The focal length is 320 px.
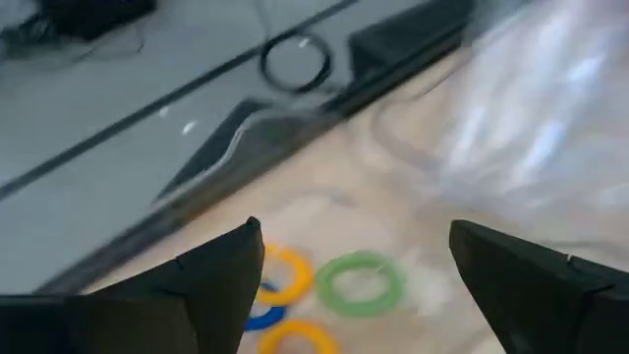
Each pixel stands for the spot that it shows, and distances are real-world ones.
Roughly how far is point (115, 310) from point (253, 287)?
2.36 inches

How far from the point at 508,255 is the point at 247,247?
0.072 meters

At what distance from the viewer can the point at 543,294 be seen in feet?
0.222

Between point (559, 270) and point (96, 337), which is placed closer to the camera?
point (96, 337)

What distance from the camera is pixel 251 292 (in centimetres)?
10.5

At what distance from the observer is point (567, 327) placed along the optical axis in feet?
0.203

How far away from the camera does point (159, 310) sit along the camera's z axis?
0.060 metres

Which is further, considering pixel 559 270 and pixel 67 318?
pixel 559 270

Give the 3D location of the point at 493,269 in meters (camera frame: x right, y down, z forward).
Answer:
(0.048, 0.024, 0.087)

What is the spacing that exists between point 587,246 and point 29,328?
30.6cm

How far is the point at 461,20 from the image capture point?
1.209 feet

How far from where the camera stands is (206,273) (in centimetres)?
7.7

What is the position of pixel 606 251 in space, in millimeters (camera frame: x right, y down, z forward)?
(211, 51, 230)

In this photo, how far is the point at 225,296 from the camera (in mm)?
85

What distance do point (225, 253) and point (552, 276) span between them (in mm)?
77

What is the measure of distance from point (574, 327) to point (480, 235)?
0.037m

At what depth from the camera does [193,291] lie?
0.072 metres

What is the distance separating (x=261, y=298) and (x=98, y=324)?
216 mm

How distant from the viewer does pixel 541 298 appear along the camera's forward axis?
0.225 ft

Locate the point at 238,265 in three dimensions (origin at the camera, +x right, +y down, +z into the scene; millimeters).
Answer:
(-23, 24, 92)
